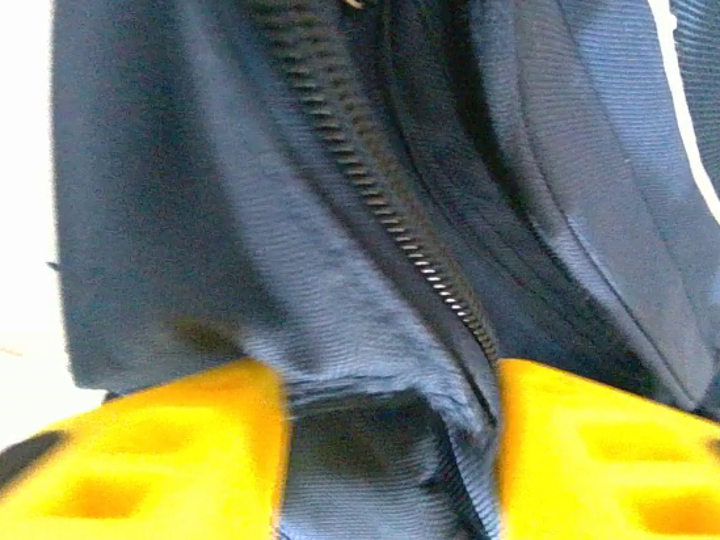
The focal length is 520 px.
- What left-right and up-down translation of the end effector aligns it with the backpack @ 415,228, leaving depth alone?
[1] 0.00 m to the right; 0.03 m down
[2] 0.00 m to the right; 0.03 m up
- [2]
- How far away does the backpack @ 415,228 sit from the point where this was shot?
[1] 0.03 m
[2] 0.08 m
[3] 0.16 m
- [2]
